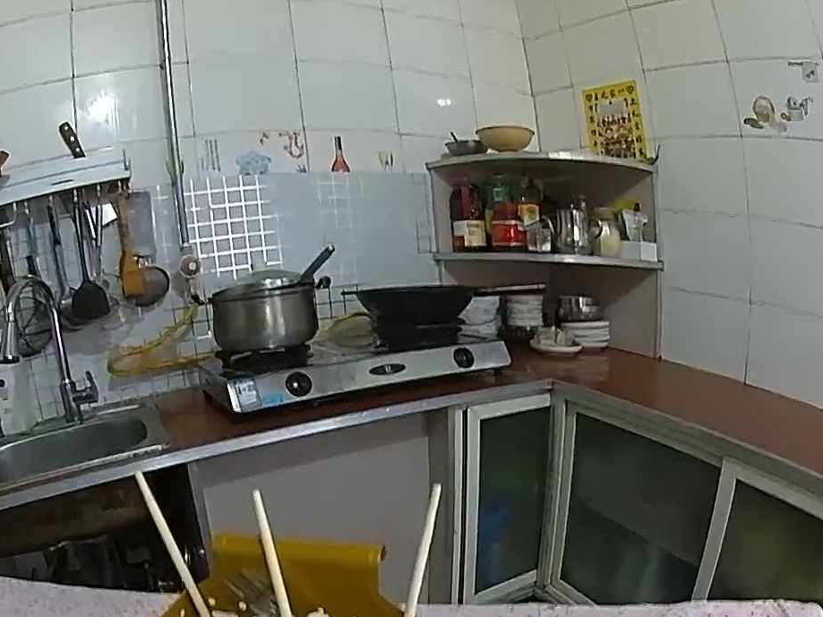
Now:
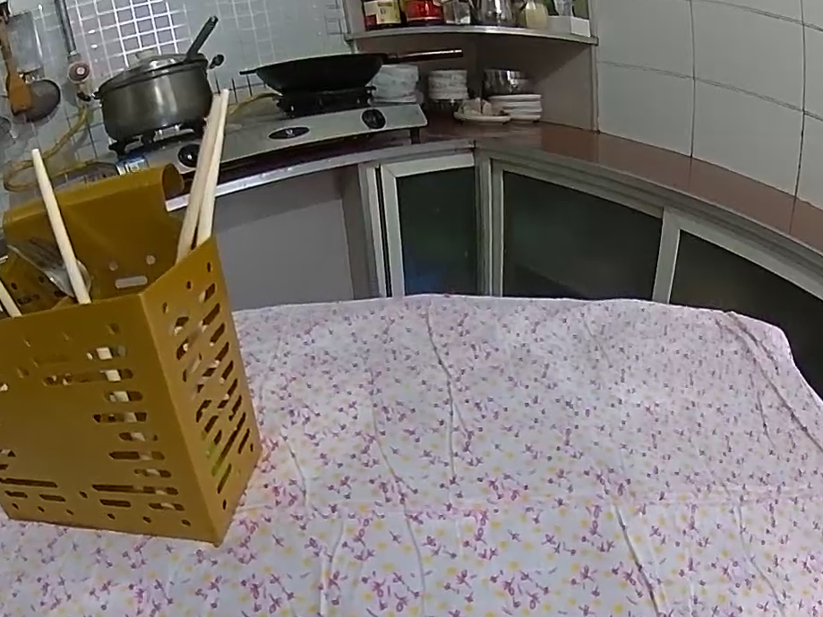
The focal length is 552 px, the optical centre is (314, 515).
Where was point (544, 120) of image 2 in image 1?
[611, 346]
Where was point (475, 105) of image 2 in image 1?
[550, 334]
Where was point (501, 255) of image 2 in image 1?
[568, 496]
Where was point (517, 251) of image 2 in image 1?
[581, 488]
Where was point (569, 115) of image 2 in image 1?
[633, 341]
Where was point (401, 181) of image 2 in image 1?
[484, 423]
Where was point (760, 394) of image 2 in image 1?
out of view
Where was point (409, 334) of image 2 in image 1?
out of view
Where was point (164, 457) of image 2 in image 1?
out of view
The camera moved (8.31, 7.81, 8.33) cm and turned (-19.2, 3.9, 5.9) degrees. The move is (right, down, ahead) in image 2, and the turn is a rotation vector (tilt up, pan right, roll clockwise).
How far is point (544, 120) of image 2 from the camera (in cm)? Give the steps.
Same point in image 1: (611, 346)
Lens distortion: too large to triangulate
Estimated depth ≈ 131.6 cm
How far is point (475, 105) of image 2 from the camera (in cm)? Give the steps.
Same point in image 1: (550, 334)
Lens distortion: too large to triangulate
Estimated depth ≈ 126.2 cm
